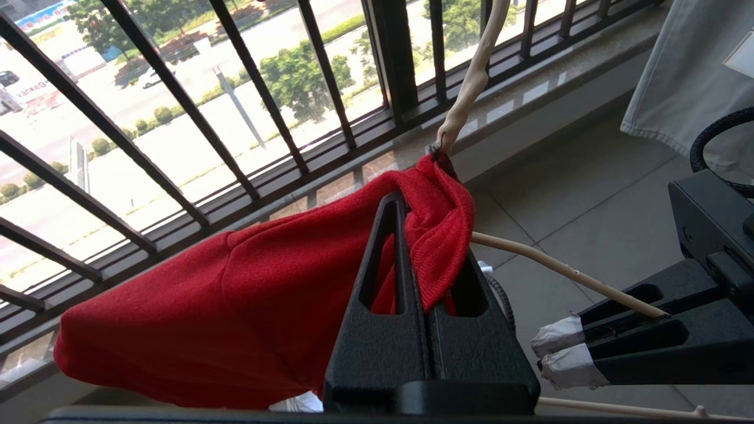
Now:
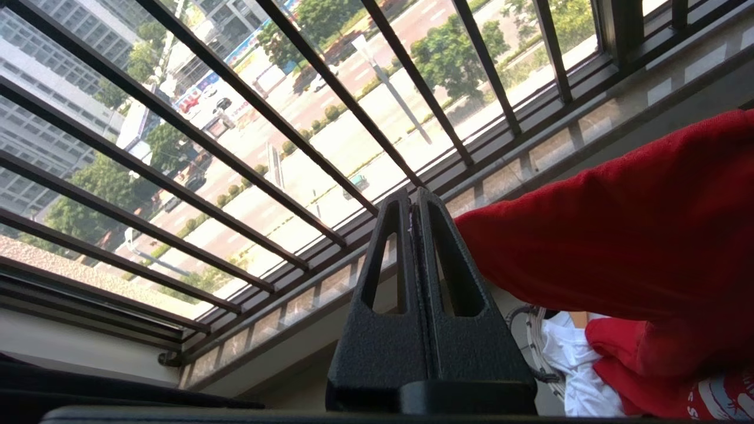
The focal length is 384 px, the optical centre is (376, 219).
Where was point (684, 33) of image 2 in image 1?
[445, 105]
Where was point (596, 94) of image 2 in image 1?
[379, 144]
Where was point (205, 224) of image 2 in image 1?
out of view
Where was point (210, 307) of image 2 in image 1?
out of view
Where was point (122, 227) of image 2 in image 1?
out of view
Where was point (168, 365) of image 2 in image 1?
out of view
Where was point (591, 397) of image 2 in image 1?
out of view
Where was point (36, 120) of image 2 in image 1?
out of view
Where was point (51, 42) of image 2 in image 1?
out of view
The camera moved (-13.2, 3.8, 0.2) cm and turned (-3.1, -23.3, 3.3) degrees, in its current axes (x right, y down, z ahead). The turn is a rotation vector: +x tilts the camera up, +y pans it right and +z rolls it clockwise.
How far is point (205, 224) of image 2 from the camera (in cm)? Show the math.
Same point in image 1: out of view, so can't triangulate
Depth ≈ 88.2 cm
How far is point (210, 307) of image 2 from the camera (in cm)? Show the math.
Same point in image 1: out of view, so can't triangulate
Depth ≈ 113.2 cm
